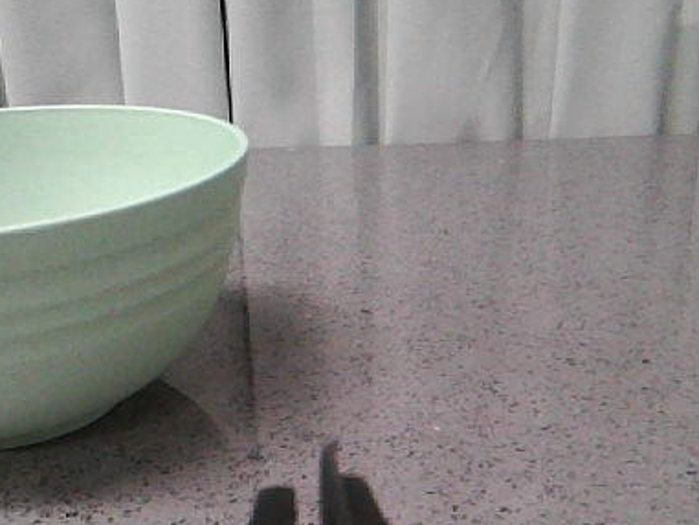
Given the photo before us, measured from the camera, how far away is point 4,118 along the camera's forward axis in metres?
0.407

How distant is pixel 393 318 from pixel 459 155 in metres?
0.304

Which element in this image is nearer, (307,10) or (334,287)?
(334,287)

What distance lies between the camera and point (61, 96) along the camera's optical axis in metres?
0.759

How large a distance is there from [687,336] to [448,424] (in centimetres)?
12.9

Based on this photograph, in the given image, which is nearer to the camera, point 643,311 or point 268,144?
point 643,311

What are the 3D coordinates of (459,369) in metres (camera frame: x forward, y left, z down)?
(0.366, -0.044, 0.043)

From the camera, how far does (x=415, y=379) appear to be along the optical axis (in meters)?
0.358

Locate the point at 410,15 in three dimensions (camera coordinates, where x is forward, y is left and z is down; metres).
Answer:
(0.707, -0.046, -0.188)

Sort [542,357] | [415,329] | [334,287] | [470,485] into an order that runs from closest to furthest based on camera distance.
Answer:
[470,485], [542,357], [415,329], [334,287]

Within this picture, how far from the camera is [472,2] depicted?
70.6cm

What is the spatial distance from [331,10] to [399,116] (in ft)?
0.322

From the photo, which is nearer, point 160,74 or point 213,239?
point 213,239

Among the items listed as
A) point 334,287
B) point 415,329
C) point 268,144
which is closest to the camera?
point 415,329

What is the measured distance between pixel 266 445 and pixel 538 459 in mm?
93

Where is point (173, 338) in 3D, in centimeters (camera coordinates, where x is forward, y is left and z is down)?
(30.2, 6.0, 2.6)

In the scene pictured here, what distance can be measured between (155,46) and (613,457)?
0.552m

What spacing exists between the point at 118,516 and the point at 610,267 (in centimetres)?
29.3

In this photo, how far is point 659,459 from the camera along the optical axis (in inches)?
11.99

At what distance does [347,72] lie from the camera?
0.733 m

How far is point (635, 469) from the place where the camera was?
0.300m

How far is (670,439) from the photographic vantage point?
0.317 m

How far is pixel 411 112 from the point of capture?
2.415ft
